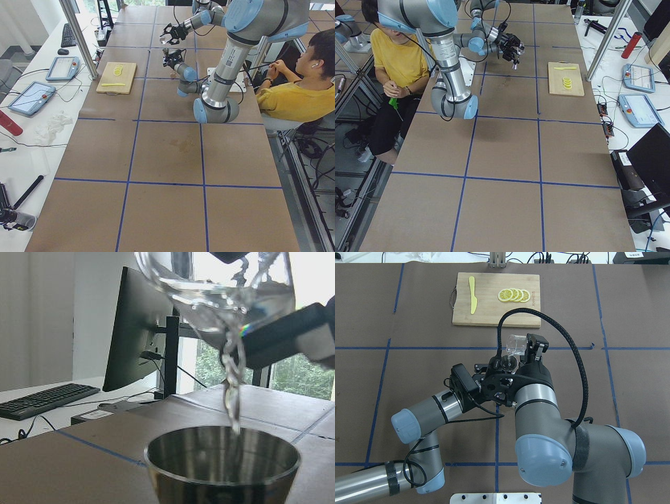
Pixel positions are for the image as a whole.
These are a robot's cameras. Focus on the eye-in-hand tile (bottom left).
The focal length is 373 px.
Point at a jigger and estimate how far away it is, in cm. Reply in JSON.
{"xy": [223, 488], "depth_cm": 9.8}
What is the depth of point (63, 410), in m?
1.219
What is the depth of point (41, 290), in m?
2.324
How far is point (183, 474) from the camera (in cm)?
14.1
